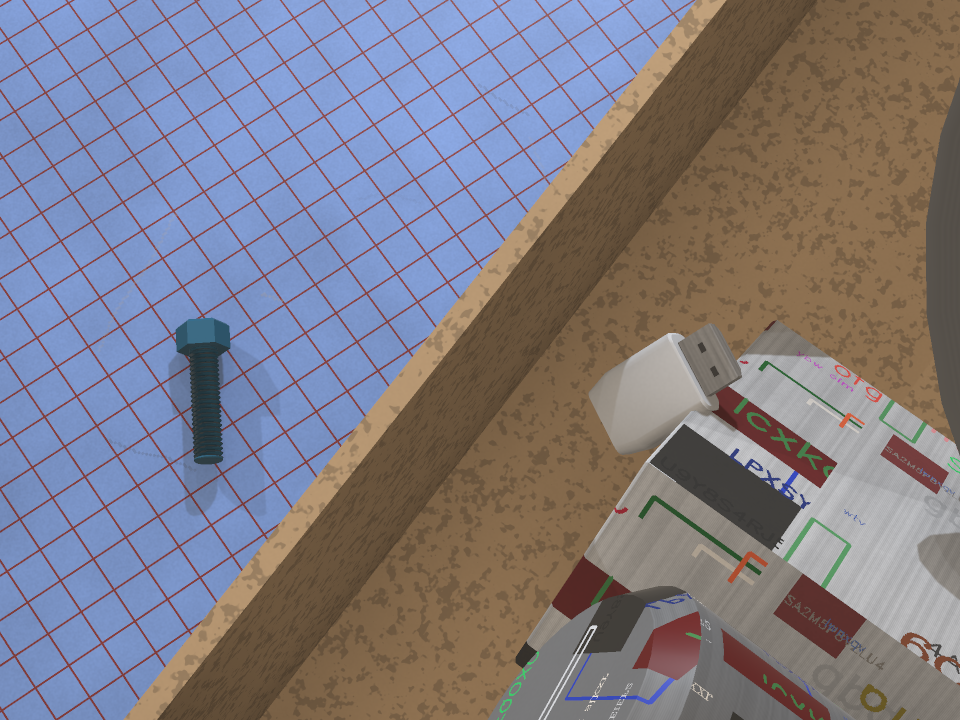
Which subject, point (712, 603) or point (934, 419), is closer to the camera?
point (712, 603)

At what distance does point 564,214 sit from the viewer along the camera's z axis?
0.464 meters

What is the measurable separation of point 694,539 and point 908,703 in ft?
0.183

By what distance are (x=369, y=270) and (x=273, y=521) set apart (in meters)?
0.075

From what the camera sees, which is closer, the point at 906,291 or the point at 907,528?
the point at 907,528

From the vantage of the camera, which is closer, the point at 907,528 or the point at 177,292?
the point at 907,528

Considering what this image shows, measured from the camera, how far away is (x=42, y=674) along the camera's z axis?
542mm

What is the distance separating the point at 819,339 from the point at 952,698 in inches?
6.24

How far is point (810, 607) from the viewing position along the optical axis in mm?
440

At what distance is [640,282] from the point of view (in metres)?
0.577

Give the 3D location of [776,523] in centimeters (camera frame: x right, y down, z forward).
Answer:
(6.3, 3.5, 44.9)

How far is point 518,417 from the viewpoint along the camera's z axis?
0.564 meters

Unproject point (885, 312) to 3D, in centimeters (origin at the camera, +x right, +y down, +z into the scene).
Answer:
(11.1, -1.3, 57.6)

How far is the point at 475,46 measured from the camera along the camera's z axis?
23.61 inches

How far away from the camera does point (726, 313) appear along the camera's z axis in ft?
1.885

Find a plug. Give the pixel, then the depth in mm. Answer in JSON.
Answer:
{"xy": [663, 387], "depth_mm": 475}

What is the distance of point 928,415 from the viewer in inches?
22.35
